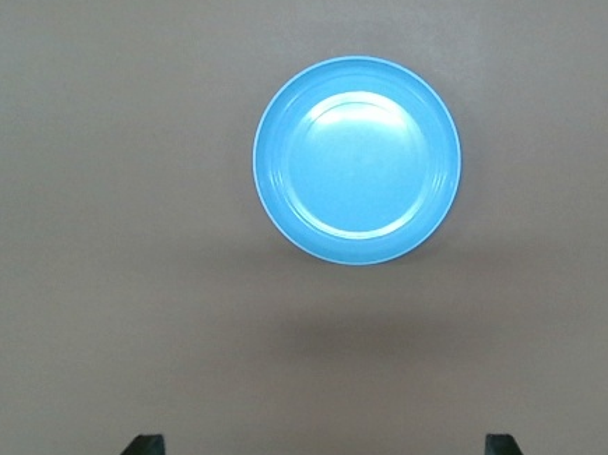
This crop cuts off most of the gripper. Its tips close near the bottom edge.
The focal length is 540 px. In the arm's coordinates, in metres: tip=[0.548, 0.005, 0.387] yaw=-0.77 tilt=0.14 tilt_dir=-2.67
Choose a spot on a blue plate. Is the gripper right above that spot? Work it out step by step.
Blue plate: pixel (358, 162)
Where the gripper would land: (367, 219)
Error right in the picture ≈ -0.008 m
Error up in the picture ≈ 0.057 m
Picture right, in the arm's axes = (cos(yaw), sin(yaw)) = (cos(-0.77), sin(-0.77)) = (0.718, -0.696)
Picture up, in the arm's axes = (-sin(yaw), cos(yaw)) = (0.696, 0.718)
Move = error right × picture right + error up × picture up = -0.008 × (0.718, -0.696) + 0.057 × (0.696, 0.718) = (0.034, 0.046) m
New position = tip + move = (0.548, 0.005) + (0.034, 0.046) = (0.582, 0.051) m
Distance to move = √(0.034² + 0.046²) = 0.057 m
Lined up (within 0.02 m)? 0.057 ≥ 0.02, so no
